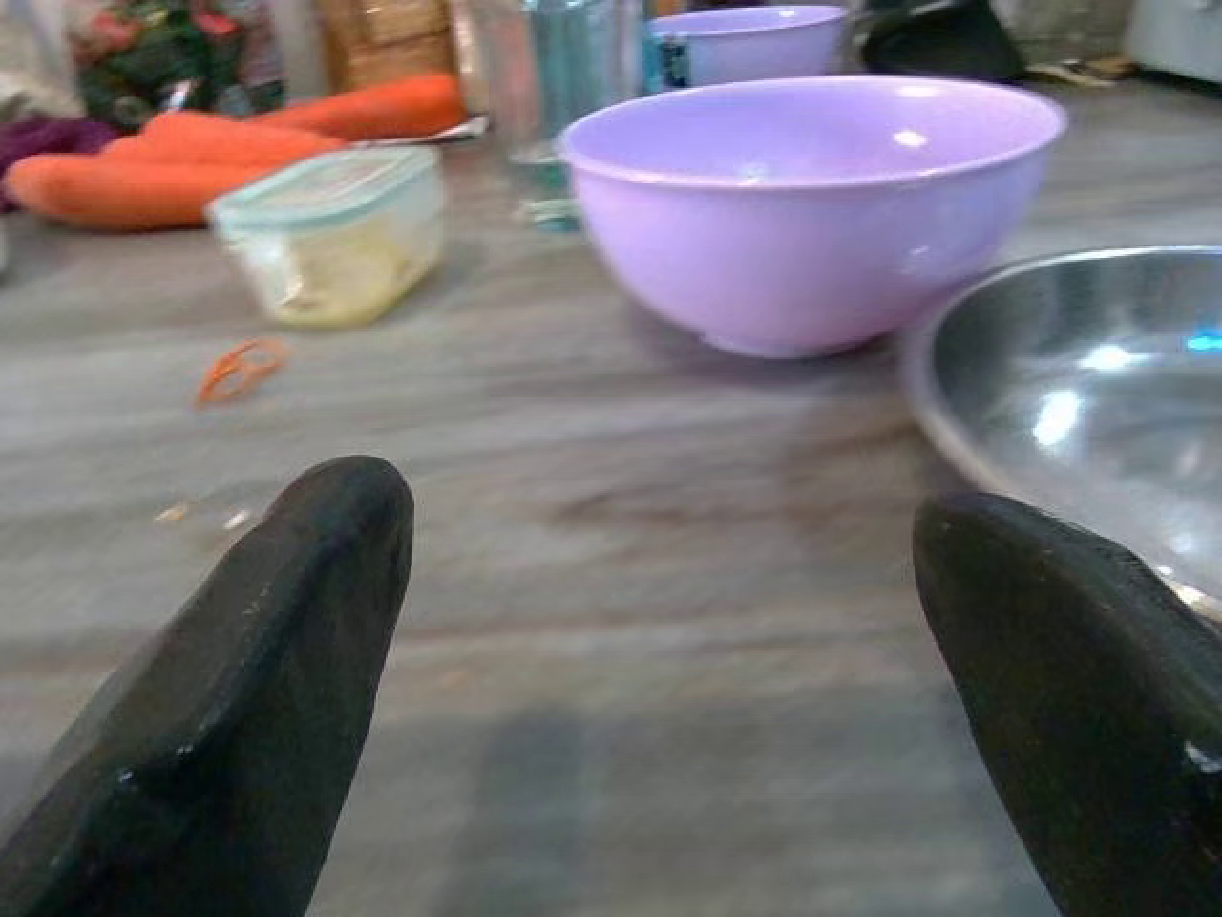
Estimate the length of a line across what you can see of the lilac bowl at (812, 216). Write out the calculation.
True size ≈ 11.4 cm
Opposite edges: (590, 235), (1033, 198)
Size in pixels = √((1033 − 590)² + (235 − 198)²) = 445 px
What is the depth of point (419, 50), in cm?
56.7
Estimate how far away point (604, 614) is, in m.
0.158
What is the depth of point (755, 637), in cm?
14.8
